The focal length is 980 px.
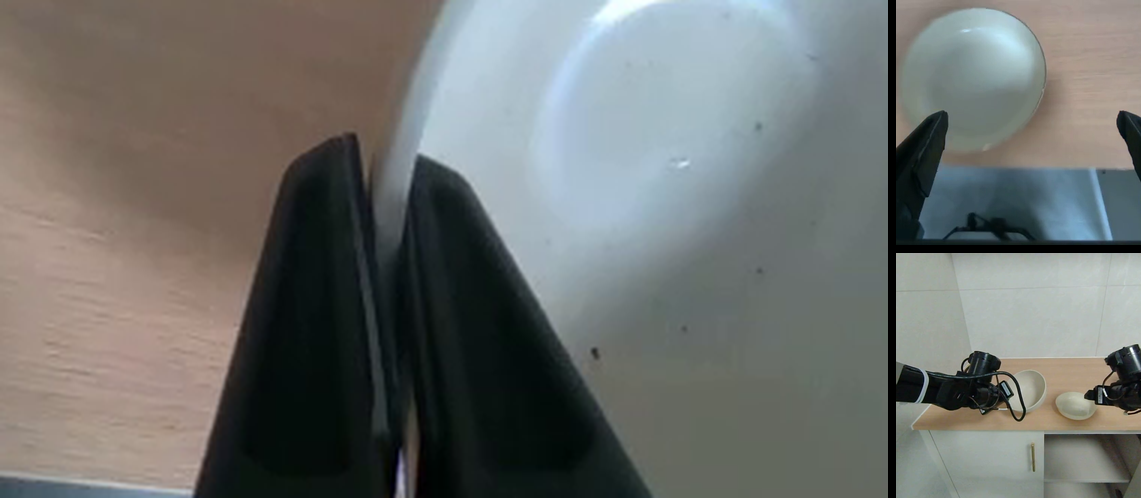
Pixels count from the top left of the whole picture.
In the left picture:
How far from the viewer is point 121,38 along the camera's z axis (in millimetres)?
159

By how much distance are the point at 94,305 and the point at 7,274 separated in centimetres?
1.5

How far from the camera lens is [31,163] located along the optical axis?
14.8 cm

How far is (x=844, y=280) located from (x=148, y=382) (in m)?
0.119

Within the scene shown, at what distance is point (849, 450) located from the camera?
0.556 feet

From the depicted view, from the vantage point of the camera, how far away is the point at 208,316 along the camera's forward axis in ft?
0.556

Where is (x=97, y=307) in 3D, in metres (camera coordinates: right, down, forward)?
(-0.057, 0.010, 0.154)

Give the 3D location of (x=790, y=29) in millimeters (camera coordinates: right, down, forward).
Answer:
(54, -35, 163)

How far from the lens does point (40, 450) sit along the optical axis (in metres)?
0.149

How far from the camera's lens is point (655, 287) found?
0.541 feet

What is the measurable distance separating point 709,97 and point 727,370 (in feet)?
0.148

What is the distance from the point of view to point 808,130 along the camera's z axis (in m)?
0.170

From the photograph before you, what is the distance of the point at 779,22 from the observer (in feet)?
0.531

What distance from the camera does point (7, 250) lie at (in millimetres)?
144

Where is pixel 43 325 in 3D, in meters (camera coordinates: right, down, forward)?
(-0.064, 0.012, 0.148)

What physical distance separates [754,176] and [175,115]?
3.84 inches

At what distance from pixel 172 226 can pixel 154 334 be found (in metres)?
0.019

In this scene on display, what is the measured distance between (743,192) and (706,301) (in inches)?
0.73
